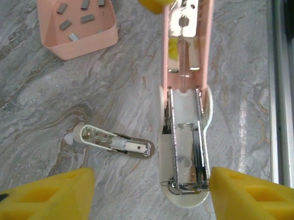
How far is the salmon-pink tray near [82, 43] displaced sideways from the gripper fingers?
The left-right offset of the salmon-pink tray near [82, 43] with respect to the end effector is 116 millimetres left.

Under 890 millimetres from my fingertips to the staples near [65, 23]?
Yes.

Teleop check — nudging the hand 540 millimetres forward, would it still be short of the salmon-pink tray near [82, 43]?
No.

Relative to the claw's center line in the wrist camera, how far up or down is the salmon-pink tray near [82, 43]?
To line the gripper up with the salmon-pink tray near [82, 43] in its own frame, it must move 43 millimetres up.

